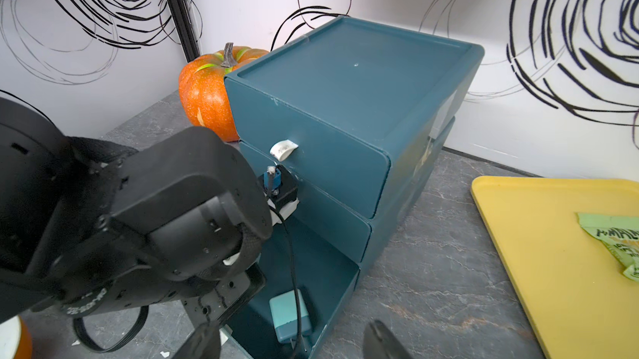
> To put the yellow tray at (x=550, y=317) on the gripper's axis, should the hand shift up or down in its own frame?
down
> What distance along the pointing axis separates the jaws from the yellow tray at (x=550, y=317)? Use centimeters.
14.8
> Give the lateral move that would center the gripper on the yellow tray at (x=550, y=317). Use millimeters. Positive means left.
-307
